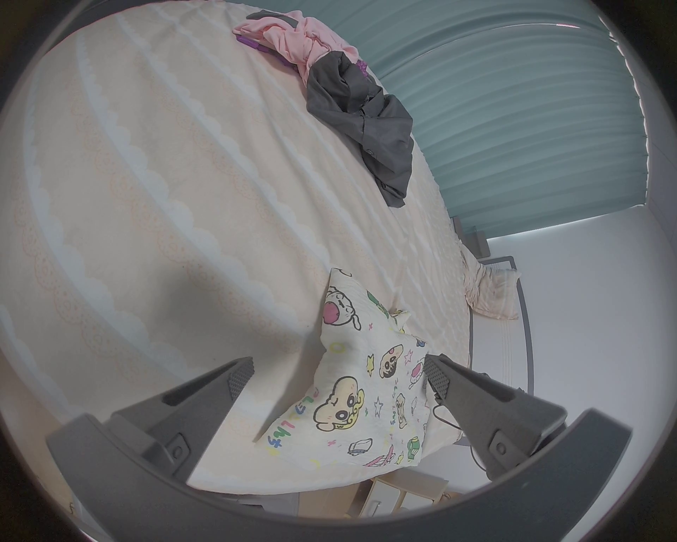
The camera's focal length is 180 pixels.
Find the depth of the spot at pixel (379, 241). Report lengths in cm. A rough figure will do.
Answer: 30
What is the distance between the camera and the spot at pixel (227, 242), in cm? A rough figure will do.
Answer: 13
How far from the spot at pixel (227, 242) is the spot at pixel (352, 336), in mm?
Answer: 128
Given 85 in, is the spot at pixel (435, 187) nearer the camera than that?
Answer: yep
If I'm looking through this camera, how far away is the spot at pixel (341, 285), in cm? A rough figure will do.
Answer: 19
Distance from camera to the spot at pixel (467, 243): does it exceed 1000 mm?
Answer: yep
